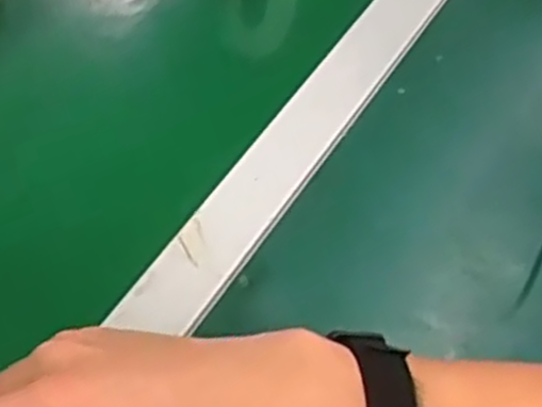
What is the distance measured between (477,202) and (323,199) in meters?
0.105

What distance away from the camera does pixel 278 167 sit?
53.3 centimetres

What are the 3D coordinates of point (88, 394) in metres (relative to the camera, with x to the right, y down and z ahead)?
(-0.065, 0.068, 0.291)

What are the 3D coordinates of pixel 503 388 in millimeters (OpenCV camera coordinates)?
(92, 76, 359)

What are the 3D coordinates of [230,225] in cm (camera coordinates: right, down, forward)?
(-2.5, 1.3, 49.8)

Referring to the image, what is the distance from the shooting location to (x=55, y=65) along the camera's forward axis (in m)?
0.586

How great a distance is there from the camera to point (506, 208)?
0.567m

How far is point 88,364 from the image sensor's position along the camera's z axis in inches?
11.91

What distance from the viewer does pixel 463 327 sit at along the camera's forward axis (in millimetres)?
496

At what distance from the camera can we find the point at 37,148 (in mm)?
547

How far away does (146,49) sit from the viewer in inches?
24.21

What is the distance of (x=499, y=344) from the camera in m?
0.491

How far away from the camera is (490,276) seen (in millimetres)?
525

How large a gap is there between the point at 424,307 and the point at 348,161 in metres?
0.108

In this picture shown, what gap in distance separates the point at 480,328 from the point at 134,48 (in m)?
0.302

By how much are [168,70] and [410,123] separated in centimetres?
17.1
